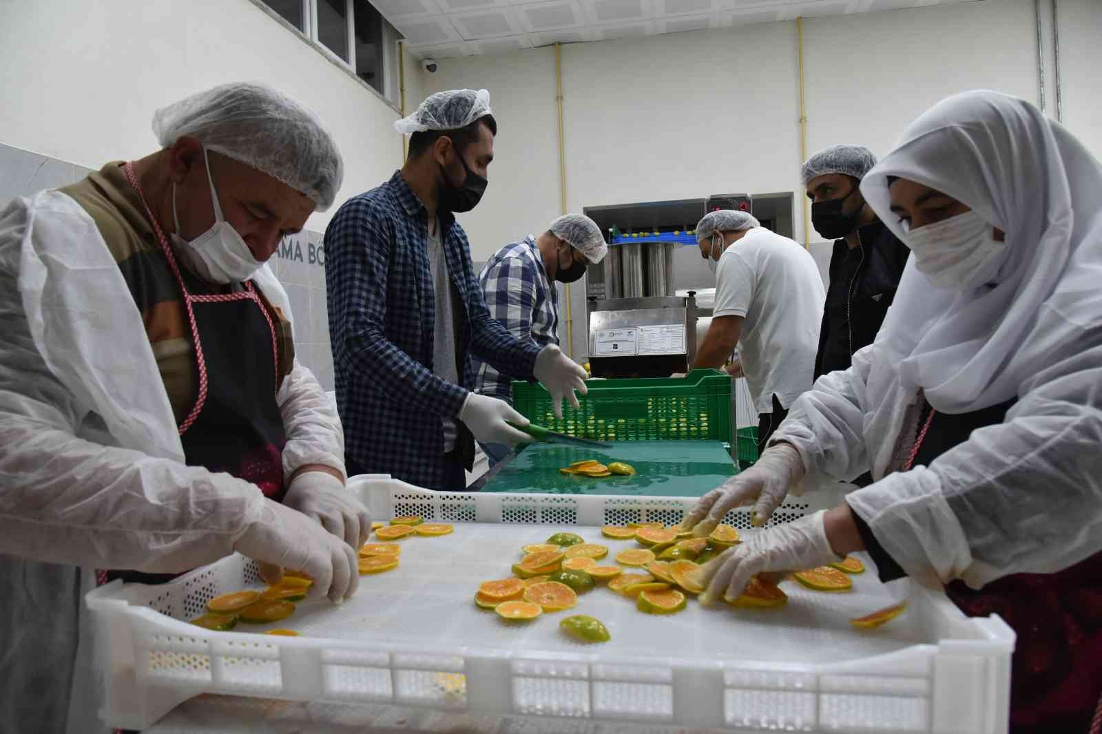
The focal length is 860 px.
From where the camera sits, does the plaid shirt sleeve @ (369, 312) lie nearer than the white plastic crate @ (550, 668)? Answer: no
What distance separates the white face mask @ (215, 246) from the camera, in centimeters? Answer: 115.5
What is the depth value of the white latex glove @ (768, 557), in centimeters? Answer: 104.0
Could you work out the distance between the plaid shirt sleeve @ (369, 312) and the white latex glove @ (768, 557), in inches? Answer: 37.9
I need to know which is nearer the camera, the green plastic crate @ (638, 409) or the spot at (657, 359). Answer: green plastic crate @ (638, 409)
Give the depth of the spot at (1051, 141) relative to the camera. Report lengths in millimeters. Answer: 1121
